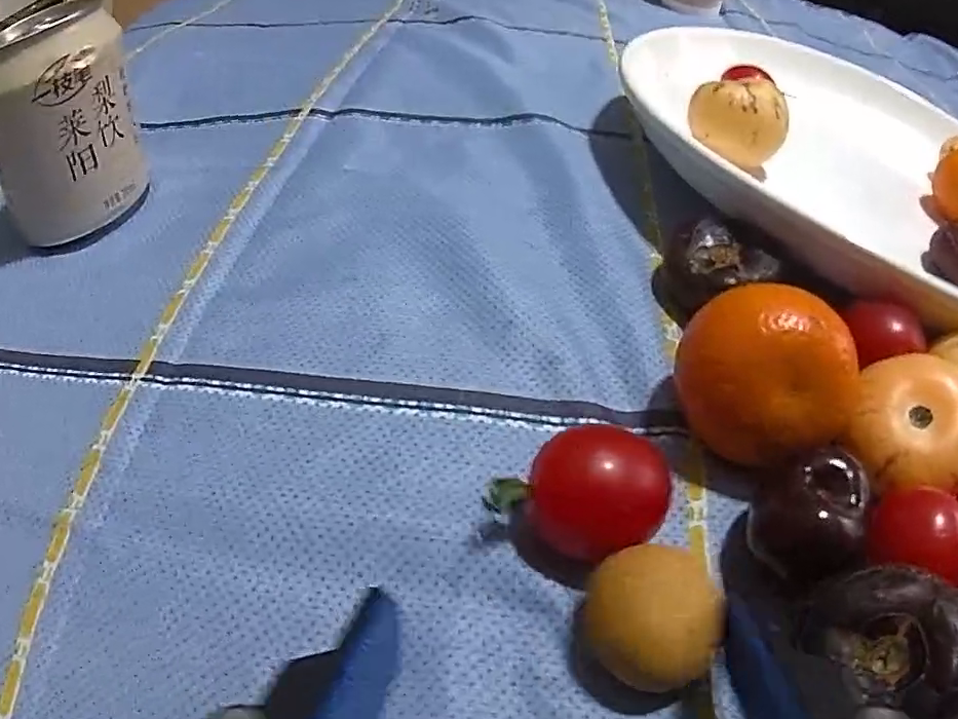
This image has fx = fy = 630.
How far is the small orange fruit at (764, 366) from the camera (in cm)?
14.6
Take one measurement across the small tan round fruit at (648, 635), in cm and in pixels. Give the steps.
Real span ≈ 2.8 cm
Edges: (638, 689), (667, 545)
Apparent span = √((667 − 638)² + (689 − 545)²) = 147 px
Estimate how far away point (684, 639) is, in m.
0.109
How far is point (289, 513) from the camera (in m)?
0.135
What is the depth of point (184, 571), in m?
0.123
